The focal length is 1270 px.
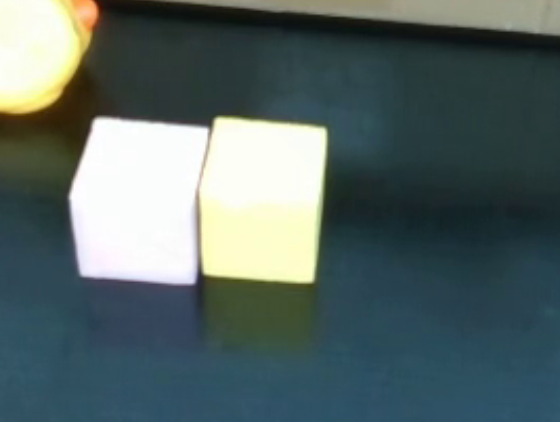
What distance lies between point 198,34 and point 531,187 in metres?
0.147

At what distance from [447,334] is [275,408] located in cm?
6.0

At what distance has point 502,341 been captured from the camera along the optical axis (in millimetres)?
395

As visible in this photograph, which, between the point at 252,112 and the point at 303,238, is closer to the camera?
the point at 303,238

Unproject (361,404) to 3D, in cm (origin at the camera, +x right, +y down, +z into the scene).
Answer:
(2.4, 5.7, 37.6)

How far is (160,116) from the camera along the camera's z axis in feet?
1.531

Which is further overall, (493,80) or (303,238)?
(493,80)

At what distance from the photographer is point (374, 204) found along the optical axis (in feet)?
1.430

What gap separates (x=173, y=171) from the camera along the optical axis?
0.392m

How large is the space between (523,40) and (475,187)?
9.1 cm

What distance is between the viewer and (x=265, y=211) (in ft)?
1.277

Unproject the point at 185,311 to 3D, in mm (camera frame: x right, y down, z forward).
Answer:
(-29, 31, 400)

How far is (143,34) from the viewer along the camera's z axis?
1.638ft

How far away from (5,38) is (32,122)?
3.2 centimetres

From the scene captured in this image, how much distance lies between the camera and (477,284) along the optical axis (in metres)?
0.412

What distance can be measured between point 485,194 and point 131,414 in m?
0.148

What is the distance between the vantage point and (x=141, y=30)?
50.1 cm

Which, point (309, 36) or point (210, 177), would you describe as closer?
point (210, 177)

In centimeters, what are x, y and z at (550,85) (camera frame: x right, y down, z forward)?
(10.5, -4.9, 48.6)

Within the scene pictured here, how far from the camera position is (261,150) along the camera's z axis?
15.73 inches
